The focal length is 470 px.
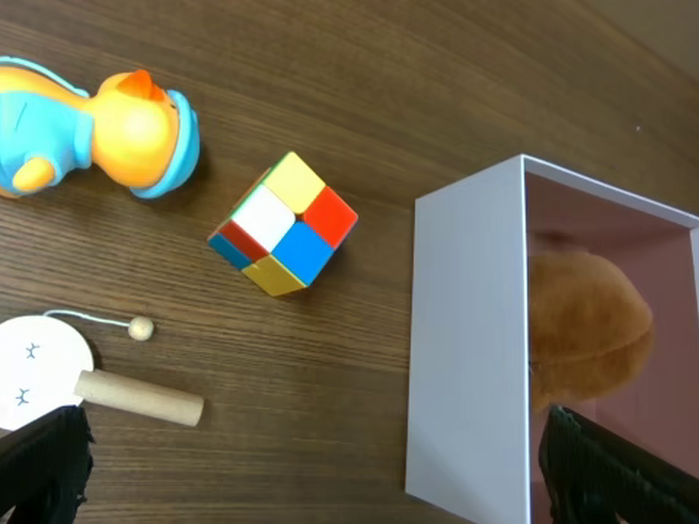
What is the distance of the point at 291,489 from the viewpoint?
0.852 feet

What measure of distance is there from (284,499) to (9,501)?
21.1 centimetres

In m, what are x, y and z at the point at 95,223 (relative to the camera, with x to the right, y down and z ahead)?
(-0.129, -0.020, 0.231)

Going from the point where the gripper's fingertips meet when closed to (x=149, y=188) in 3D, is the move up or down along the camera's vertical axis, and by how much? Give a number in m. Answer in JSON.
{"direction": "up", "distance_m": 0.069}

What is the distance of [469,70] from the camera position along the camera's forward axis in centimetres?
38.9

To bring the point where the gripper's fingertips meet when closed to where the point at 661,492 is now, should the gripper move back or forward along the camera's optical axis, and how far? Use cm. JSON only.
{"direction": "back", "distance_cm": 2.9}

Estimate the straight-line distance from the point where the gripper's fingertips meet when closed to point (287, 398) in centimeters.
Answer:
18.0

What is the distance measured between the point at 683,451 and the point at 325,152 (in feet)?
1.030

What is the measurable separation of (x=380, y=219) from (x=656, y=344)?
0.216 m

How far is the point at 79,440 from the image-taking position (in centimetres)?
8.9

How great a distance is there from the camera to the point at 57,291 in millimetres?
218

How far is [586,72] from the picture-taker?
471 millimetres

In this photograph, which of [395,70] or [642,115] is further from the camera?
[642,115]

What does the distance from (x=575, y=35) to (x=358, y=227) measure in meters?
0.336

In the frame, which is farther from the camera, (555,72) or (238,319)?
(555,72)

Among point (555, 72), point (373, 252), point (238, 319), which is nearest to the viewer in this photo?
point (238, 319)

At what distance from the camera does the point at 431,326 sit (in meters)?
0.300

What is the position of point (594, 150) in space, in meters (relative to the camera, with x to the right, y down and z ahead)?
(0.228, -0.104, 0.456)

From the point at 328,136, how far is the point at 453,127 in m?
0.113

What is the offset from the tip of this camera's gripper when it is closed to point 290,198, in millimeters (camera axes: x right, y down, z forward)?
(-22, -65, 137)

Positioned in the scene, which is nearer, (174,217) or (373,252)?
(174,217)

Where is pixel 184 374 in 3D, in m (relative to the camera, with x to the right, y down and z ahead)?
(-0.087, 0.059, 0.241)

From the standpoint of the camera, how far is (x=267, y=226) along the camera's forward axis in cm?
22.3

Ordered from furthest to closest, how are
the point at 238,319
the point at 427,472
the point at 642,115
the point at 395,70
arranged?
1. the point at 642,115
2. the point at 395,70
3. the point at 427,472
4. the point at 238,319

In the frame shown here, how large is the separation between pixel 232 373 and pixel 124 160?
0.402 ft

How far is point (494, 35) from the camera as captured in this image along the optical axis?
0.412 meters

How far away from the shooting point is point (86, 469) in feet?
0.301
